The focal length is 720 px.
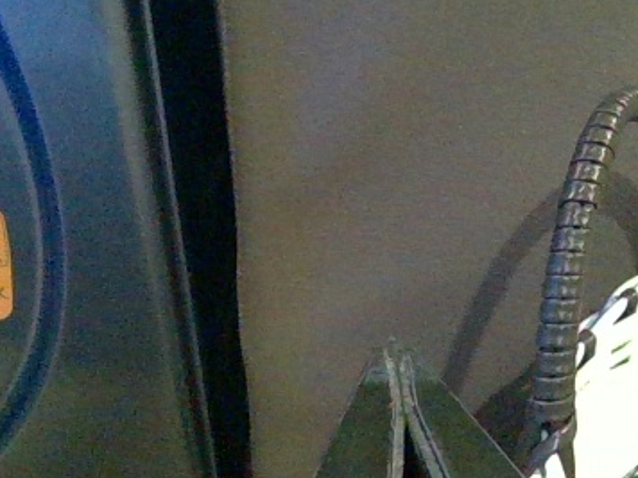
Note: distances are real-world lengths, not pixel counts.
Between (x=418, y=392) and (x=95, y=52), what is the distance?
0.23m

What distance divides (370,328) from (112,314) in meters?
0.13

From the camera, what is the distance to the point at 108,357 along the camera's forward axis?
35.4 cm

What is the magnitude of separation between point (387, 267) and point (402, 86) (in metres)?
0.09

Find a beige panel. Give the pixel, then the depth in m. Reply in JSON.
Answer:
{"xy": [461, 34], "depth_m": 0.284}

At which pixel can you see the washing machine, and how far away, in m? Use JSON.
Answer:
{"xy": [85, 213], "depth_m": 0.310}

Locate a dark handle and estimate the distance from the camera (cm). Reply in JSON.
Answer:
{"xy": [567, 251], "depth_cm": 20.3}

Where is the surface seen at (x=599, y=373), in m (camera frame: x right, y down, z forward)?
(0.101, 0.048, 0.259)

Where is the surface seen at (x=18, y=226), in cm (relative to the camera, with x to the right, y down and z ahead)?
(-13.4, -0.6, 31.7)

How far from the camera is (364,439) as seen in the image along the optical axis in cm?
8.0

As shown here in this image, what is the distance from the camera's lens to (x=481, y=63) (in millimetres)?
290

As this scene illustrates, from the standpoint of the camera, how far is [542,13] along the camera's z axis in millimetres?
278

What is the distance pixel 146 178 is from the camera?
30.2cm

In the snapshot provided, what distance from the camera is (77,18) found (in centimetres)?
26.2

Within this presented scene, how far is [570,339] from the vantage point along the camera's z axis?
0.20m

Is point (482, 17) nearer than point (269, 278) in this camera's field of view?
Yes

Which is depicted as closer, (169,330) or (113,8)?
(113,8)

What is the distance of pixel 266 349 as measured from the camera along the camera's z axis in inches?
15.00

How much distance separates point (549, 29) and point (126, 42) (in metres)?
0.17
